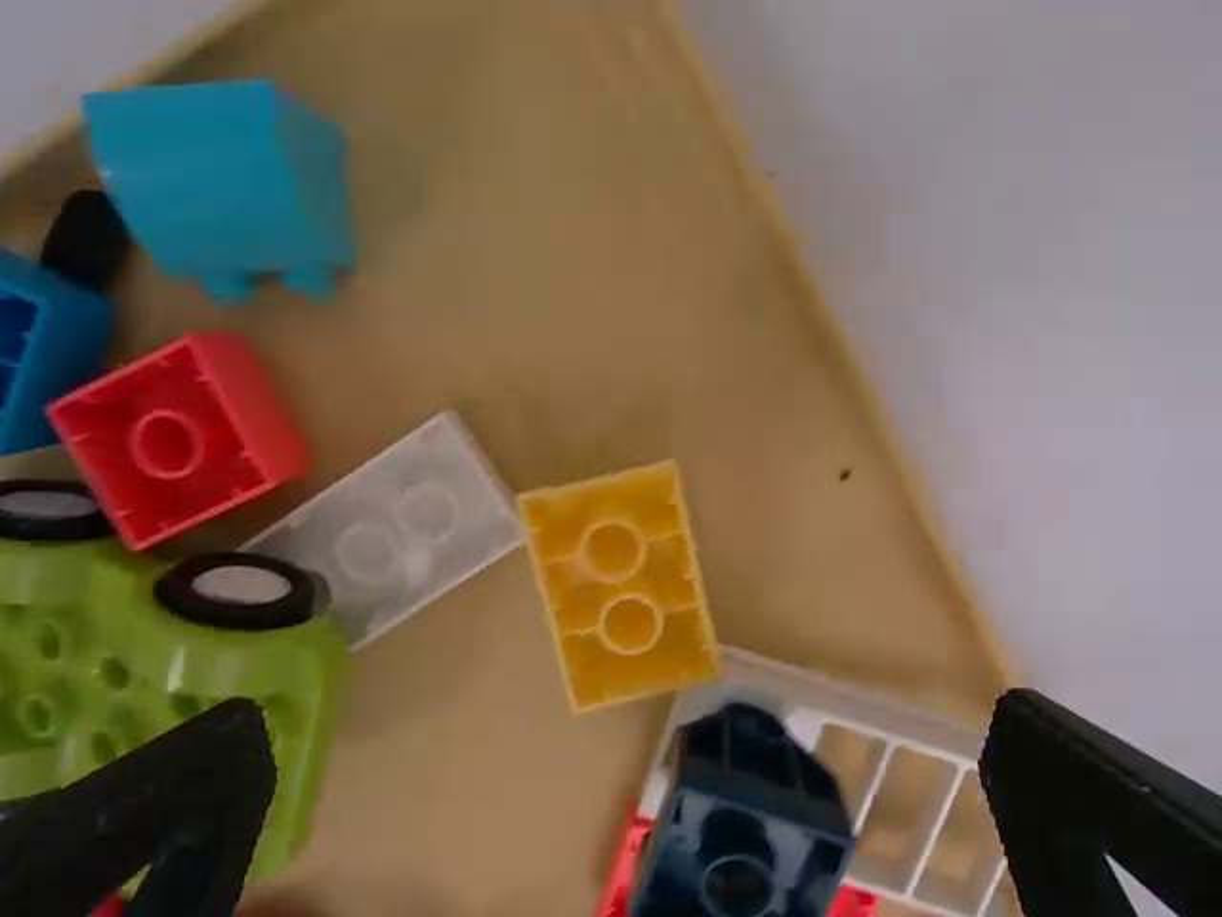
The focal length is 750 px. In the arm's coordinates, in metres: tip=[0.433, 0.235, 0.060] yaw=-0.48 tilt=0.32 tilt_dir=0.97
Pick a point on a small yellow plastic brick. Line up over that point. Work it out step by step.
Small yellow plastic brick: pixel (621, 585)
Going straight down, the gripper lands at: (619, 601)
Offset right in the picture: about 0.000 m
Offset up in the picture: about 0.003 m
Picture right, in the arm's axes = (cos(yaw), sin(yaw)) = (cos(-0.48), sin(-0.48)) = (0.887, -0.462)
Picture up, in the arm's axes = (-sin(yaw), cos(yaw)) = (0.462, 0.887)
Move = offset right * picture right + offset up * picture up = 0.000 * (0.887, -0.462) + 0.003 * (0.462, 0.887) = (0.001, 0.003) m
Goal = tip + move = (0.433, 0.235) + (0.001, 0.003) = (0.434, 0.238) m
Distance to move = sqrt(0.001^2 + 0.003^2) = 0.003 m
Lined up already (within 0.02 m)? 0.003 < 0.02, so yes
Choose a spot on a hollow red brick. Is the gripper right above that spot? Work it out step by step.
Hollow red brick: pixel (182, 440)
Going straight down, the gripper lands at: (619, 601)
Offset right in the picture: about -0.088 m
Offset up in the picture: about 0.032 m
Picture right, in the arm's axes = (cos(yaw), sin(yaw)) = (cos(-0.48), sin(-0.48)) = (0.887, -0.462)
Picture up, in the arm's axes = (-sin(yaw), cos(yaw)) = (0.462, 0.887)
Move = offset right * picture right + offset up * picture up = -0.088 * (0.887, -0.462) + 0.032 * (0.462, 0.887) = (-0.063, 0.069) m
Goal = tip + move = (0.433, 0.235) + (-0.063, 0.069) = (0.370, 0.304) m
Distance to move = sqrt((-0.063)^2 + 0.069^2) = 0.093 m
Lined up (within 0.02 m)? 0.093 >= 0.02, so no
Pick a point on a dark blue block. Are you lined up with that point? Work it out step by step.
Dark blue block: pixel (741, 830)
Going straight down, the gripper lands at: (619, 601)
Offset right in the picture: about 0.020 m
Offset up in the picture: about -0.034 m
Picture right, in the arm's axes = (cos(yaw), sin(yaw)) = (cos(-0.48), sin(-0.48)) = (0.887, -0.462)
Picture up, in the arm's axes = (-sin(yaw), cos(yaw)) = (0.462, 0.887)
Move = offset right * picture right + offset up * picture up = 0.020 * (0.887, -0.462) + (-0.034) * (0.462, 0.887) = (0.002, -0.039) m
Goal = tip + move = (0.433, 0.235) + (0.002, -0.039) = (0.435, 0.196) m
Distance to move = sqrt(0.002^2 + (-0.039)^2) = 0.039 m
Lined up (within 0.02 m)? 0.039 >= 0.02, so no
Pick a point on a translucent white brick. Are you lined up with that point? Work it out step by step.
Translucent white brick: pixel (396, 524)
Going straight down, the gripper lands at: (619, 601)
Offset right in the picture: about -0.048 m
Offset up in the picture: about 0.014 m
Picture right, in the arm's axes = (cos(yaw), sin(yaw)) = (cos(-0.48), sin(-0.48)) = (0.887, -0.462)
Picture up, in the arm's axes = (-sin(yaw), cos(yaw)) = (0.462, 0.887)
Move = offset right * picture right + offset up * picture up = -0.048 * (0.887, -0.462) + 0.014 * (0.462, 0.887) = (-0.036, 0.035) m
Goal = tip + move = (0.433, 0.235) + (-0.036, 0.035) = (0.397, 0.270) m
Distance to move = sqrt((-0.036)^2 + 0.035^2) = 0.050 m
Lined up (within 0.02 m)? 0.050 >= 0.02, so no
